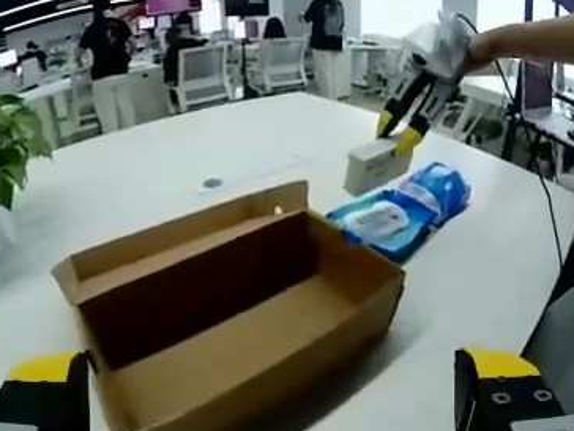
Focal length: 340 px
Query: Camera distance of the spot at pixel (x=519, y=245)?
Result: 0.48 m
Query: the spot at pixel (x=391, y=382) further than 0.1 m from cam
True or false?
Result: true
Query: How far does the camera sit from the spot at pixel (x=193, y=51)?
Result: 2.45 m
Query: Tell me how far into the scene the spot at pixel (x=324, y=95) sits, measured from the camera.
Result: 3.85 m
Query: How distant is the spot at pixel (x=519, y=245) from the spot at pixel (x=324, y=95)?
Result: 3.69 m
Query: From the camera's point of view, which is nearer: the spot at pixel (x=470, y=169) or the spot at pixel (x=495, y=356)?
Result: the spot at pixel (x=495, y=356)
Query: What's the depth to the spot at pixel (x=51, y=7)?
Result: 4.06 m
